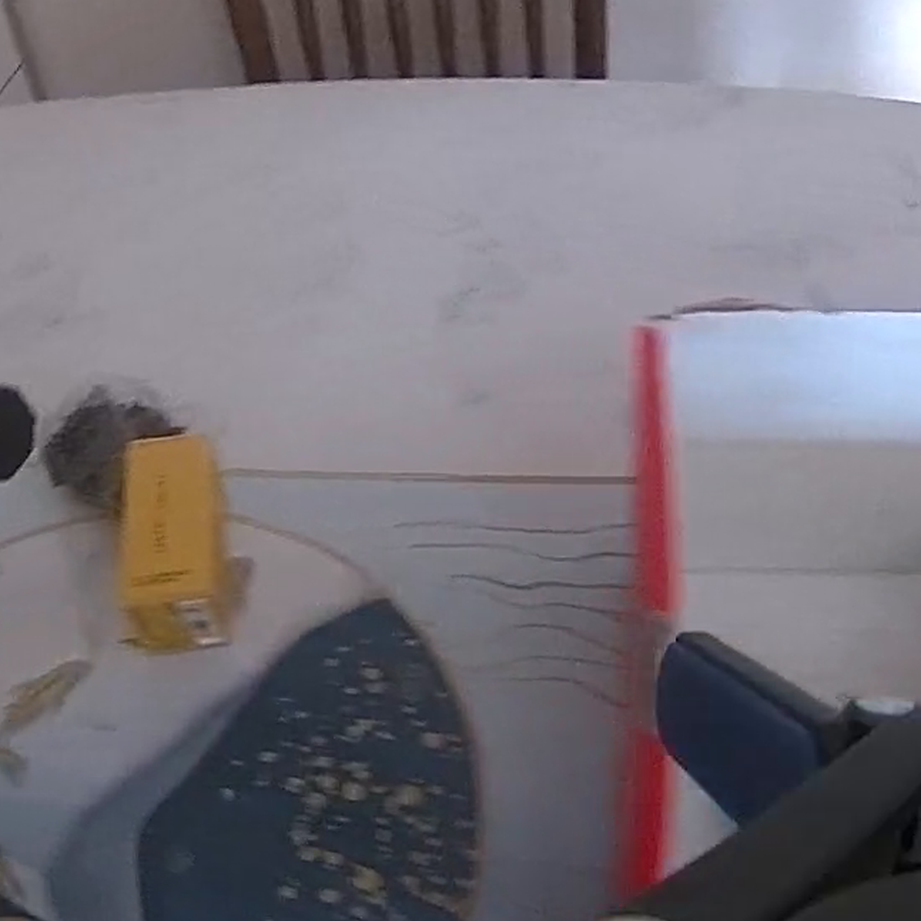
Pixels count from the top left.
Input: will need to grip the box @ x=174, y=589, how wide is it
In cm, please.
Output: approximately 3.5 cm
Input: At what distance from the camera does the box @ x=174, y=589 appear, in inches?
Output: approximately 13.0 in
